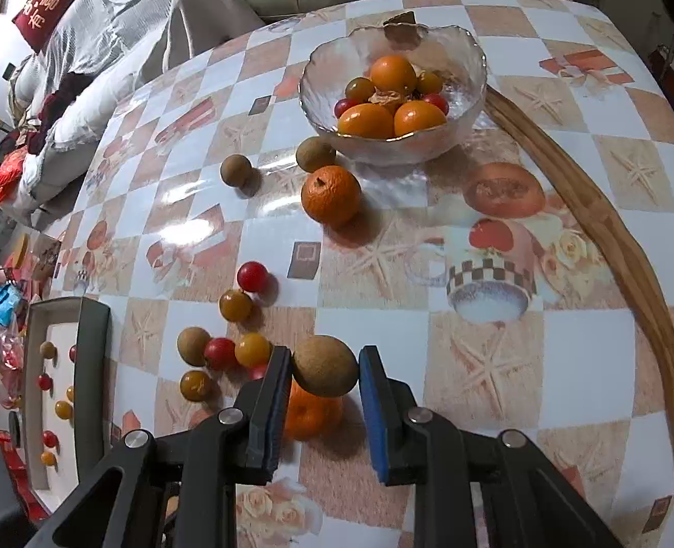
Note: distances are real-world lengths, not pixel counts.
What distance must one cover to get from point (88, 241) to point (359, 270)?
368mm

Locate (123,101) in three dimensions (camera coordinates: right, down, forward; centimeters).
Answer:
(-39.4, -32.7, 42.7)

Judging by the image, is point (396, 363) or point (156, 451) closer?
point (156, 451)

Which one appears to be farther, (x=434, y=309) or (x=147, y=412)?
(x=147, y=412)

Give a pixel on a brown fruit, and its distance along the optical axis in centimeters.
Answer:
(324, 364), 11.2 centimeters

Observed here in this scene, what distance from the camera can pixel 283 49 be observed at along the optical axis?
291 mm

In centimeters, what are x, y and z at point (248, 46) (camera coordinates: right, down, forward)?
(-10.9, -29.0, 31.4)

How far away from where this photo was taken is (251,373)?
0.175m

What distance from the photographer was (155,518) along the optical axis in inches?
1.80

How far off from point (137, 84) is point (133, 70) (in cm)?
6.9

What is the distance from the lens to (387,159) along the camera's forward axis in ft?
0.576

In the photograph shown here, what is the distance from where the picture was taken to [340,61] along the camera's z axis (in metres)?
0.204

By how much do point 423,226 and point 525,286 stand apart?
0.070m

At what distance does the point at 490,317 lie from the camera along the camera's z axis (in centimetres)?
15.5

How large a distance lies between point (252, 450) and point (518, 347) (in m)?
0.141

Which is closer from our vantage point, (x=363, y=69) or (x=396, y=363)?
(x=396, y=363)

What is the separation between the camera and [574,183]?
0.146 m

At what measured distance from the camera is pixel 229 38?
0.717 metres
